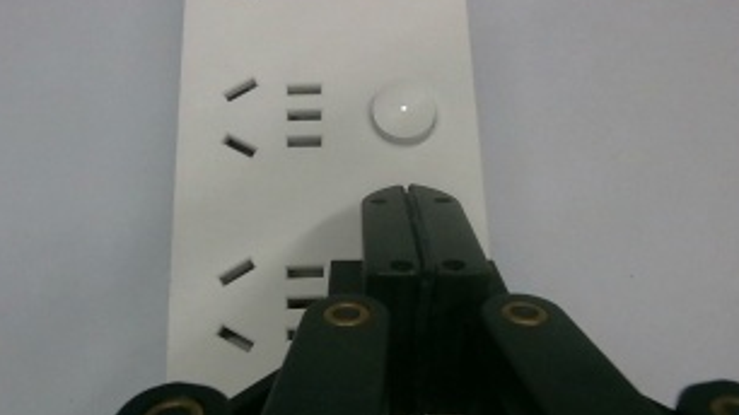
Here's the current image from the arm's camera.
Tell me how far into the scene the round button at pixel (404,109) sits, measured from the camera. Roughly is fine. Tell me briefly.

The camera is 12 cm from the round button at pixel (404,109).

